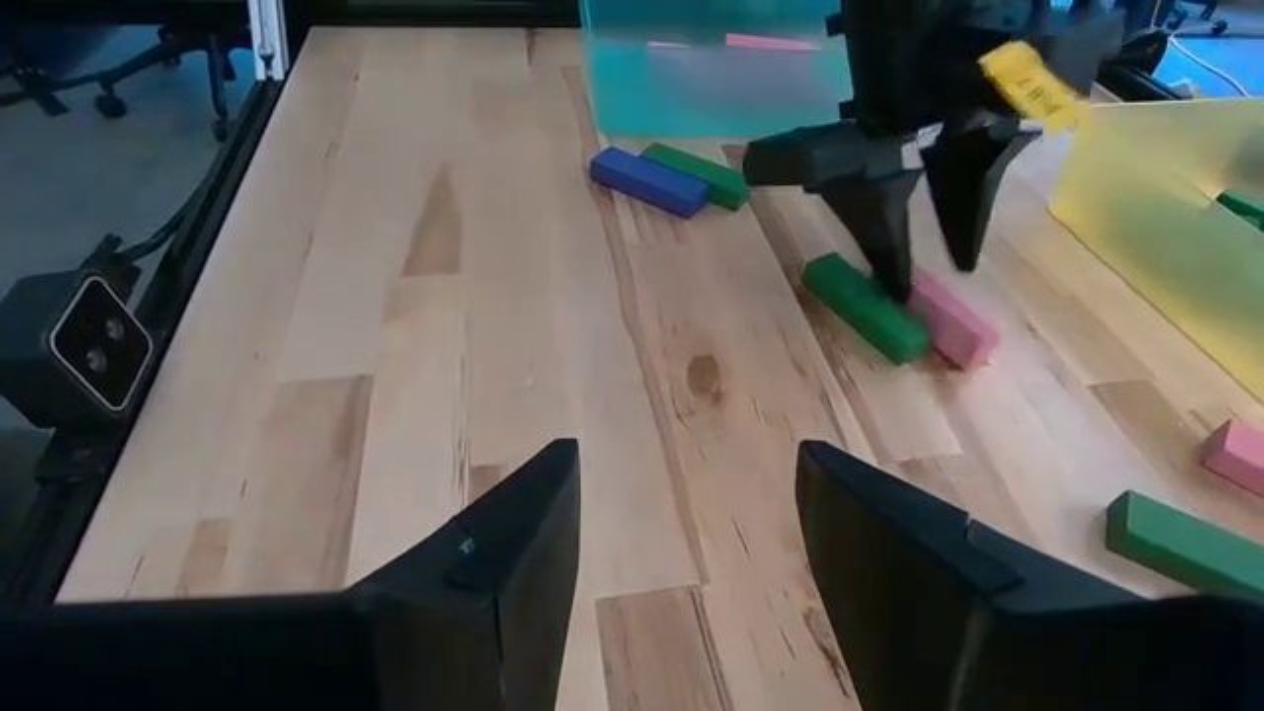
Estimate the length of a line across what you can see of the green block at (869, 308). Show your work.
Actual span ≈ 7.7 cm
Opposite edges: (813, 260), (921, 353)
Span in the image = √((921 - 813)² + (353 - 260)²) = 143 px
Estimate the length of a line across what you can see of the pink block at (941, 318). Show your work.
Actual span ≈ 4.8 cm
Opposite edges: (912, 294), (986, 357)
Span in the image = √((986 - 912)² + (357 - 294)²) = 97 px
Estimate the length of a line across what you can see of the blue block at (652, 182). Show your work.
Actual span ≈ 7.9 cm
Opposite edges: (592, 158), (704, 203)
Span in the image = √((704 - 592)² + (203 - 158)²) = 121 px
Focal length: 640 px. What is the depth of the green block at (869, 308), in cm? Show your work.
Depth = focal length × actual span / span in the image = 640 × 7.7 / 143 = 34.5 cm
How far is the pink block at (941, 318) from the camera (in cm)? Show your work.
Depth = focal length × actual span / span in the image = 640 × 4.8 / 97 = 31.7 cm
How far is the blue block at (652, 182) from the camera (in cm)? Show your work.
Depth = focal length × actual span / span in the image = 640 × 7.9 / 121 = 41.8 cm
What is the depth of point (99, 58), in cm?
219.3
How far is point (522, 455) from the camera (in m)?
0.273
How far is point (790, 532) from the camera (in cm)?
25.8
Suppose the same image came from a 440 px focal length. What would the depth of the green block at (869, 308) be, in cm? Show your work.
Depth = focal length × actual span / span in the image = 440 × 7.7 / 143 = 23.7 cm
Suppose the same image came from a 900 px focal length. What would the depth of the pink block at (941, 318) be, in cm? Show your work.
Depth = focal length × actual span / span in the image = 900 × 4.8 / 97 = 44.5 cm
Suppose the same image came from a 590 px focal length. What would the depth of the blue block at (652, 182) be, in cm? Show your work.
Depth = focal length × actual span / span in the image = 590 × 7.9 / 121 = 38.5 cm
